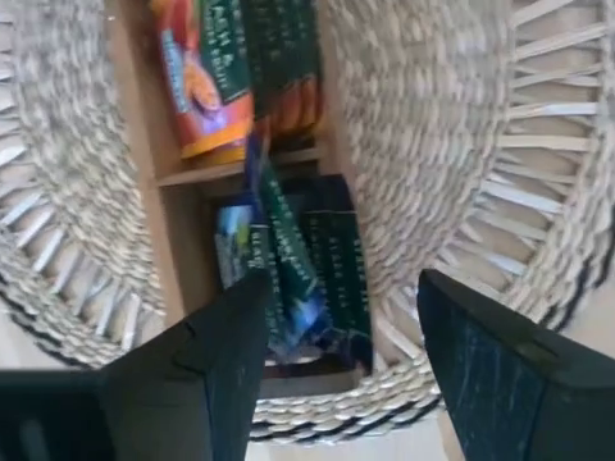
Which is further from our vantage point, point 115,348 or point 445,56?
point 115,348

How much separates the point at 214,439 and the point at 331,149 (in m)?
0.106

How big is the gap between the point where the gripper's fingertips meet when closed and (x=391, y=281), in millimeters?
101

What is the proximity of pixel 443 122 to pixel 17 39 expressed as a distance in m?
0.226

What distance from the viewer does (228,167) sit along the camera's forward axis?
15.7 cm

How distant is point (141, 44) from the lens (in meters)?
0.164

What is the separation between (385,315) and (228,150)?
112 mm

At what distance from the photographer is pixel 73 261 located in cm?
23.3

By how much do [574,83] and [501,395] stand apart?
0.164m

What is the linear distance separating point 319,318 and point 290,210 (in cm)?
3.8

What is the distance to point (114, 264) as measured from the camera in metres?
0.229

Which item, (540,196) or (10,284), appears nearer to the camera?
(540,196)

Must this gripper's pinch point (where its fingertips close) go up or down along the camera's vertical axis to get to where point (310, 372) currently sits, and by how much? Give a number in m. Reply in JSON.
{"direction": "down", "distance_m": 0.031}

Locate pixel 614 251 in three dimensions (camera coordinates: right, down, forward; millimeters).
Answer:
(138, 9, 186)

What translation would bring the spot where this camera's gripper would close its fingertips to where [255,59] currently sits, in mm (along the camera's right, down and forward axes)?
(-26, -70, 16)

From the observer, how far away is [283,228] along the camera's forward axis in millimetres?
135

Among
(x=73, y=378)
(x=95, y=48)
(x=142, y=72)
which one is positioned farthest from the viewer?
(x=95, y=48)

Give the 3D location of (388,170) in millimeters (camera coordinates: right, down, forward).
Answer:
(39, -28, 198)

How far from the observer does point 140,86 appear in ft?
0.531

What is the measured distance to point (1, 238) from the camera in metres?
0.239

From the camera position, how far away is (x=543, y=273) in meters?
0.192

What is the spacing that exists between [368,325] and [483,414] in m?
0.061

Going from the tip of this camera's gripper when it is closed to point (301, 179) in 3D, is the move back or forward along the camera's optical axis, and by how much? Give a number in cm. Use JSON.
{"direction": "forward", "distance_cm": 2.5}

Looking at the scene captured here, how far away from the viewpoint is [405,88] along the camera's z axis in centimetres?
19.1

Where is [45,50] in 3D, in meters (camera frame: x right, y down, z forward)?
(-0.139, -0.095, 0.219)

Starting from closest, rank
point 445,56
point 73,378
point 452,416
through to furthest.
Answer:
1. point 73,378
2. point 452,416
3. point 445,56

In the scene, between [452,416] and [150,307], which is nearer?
[452,416]
